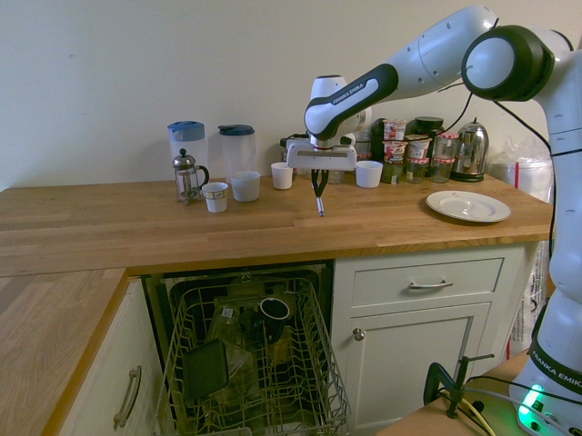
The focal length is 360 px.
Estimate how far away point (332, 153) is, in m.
1.017
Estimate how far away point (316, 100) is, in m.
0.830
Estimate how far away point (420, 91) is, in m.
0.709
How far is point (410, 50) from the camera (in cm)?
68.2
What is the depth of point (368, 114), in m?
0.881
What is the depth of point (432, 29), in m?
0.652
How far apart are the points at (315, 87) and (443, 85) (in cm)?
33.0
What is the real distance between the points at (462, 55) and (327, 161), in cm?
46.0
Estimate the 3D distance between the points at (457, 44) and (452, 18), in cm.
4.8
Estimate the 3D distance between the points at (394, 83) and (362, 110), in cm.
8.9
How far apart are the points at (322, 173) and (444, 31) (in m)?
0.497
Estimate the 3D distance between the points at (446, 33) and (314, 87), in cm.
36.3
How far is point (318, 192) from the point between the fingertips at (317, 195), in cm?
1.2
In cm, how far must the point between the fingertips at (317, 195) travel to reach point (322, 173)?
8.1
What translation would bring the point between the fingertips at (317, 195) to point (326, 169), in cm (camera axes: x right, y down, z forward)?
2.2, -7.2, -5.6
